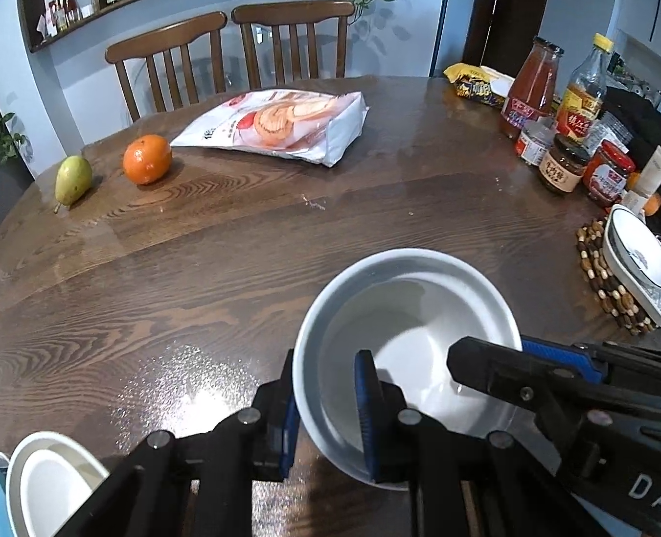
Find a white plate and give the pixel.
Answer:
(642, 268)

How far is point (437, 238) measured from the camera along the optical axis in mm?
254

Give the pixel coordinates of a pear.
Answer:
(73, 179)

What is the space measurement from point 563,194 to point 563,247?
0.104m

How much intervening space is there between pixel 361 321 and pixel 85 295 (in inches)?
10.12

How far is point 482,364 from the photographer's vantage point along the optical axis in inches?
3.57

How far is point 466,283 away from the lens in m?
0.108

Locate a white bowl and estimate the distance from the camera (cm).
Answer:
(407, 356), 12.8 cm

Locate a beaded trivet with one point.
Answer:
(598,277)

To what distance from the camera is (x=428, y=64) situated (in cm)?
123.0

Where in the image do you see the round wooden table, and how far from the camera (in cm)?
(236,268), 23.0 cm

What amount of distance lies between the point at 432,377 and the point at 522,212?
0.258 meters

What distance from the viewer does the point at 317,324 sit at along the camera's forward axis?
0.096 m

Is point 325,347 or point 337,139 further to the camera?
point 337,139

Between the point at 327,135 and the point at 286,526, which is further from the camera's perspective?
the point at 327,135

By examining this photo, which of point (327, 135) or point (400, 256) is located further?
point (327, 135)

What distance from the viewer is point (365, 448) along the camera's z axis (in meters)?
0.073

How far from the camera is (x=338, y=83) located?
46.4cm

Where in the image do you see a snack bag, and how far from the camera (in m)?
(284, 126), 0.271 m

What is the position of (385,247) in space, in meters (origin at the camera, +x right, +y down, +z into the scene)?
(0.046, -0.017, 0.245)

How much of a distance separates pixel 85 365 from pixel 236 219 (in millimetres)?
187

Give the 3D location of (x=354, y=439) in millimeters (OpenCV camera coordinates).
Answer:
(9, 62, 97)

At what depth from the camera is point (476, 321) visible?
0.110 meters
